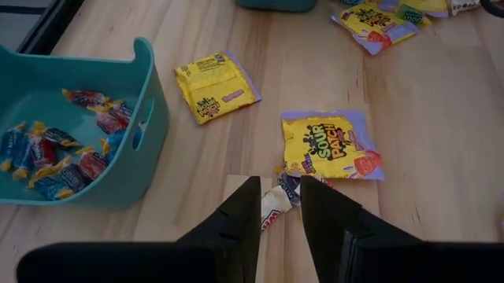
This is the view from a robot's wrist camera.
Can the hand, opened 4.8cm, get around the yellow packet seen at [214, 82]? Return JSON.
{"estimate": false}
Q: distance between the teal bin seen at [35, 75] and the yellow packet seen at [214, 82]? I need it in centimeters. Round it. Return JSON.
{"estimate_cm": 19}
